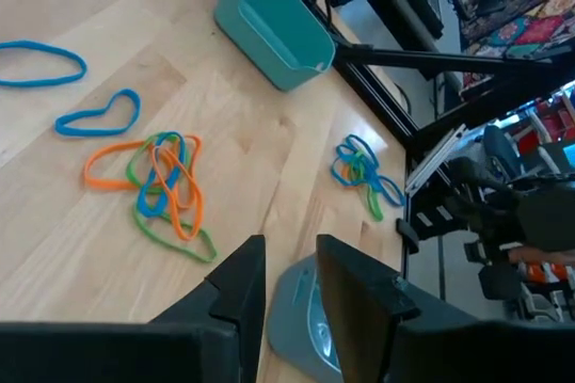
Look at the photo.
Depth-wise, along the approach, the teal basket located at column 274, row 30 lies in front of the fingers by 0.43 metres.
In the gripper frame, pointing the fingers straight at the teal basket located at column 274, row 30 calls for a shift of 0.01 metres right and 0.11 metres up.
